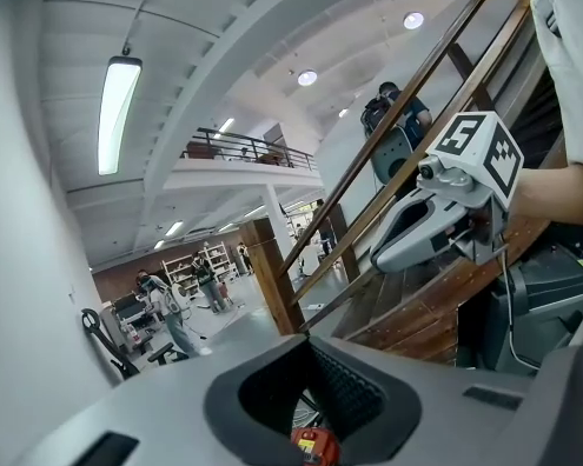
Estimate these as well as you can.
Which is closer: the spot at pixel (364, 182), the spot at pixel (226, 267)?
A: the spot at pixel (364, 182) B: the spot at pixel (226, 267)
-> A
Can you tell how far the spot at pixel (246, 173) is from the camera?
A: 225 cm B: 600 cm C: 138 cm D: 367 cm
-> D
Estimate the distance between the camera and the spot at pixel (254, 265).
A: 116 cm B: 62 cm
-> A
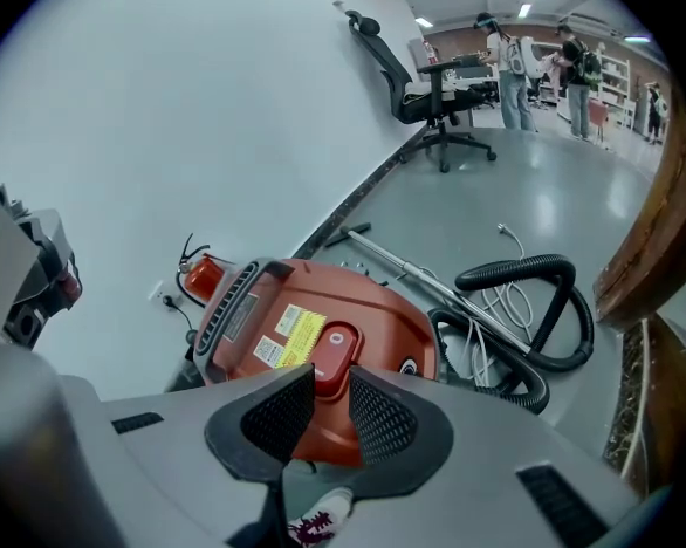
Which is closer: the switch at (333, 343), the spot at pixel (344, 185)?
A: the spot at pixel (344, 185) B: the switch at (333, 343)
-> B
Can you tell how far the spot at pixel (369, 255) is from the camera?
A: 78 cm B: 38 cm
-> A
Estimate the distance between the camera and the spot at pixel (261, 134).
A: 16 cm B: 56 cm C: 30 cm
-> B
